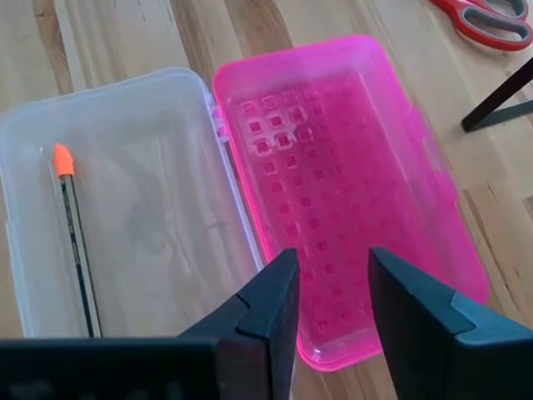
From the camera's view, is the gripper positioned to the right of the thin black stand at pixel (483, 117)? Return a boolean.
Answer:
false
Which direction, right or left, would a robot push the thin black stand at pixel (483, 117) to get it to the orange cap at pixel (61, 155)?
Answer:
left
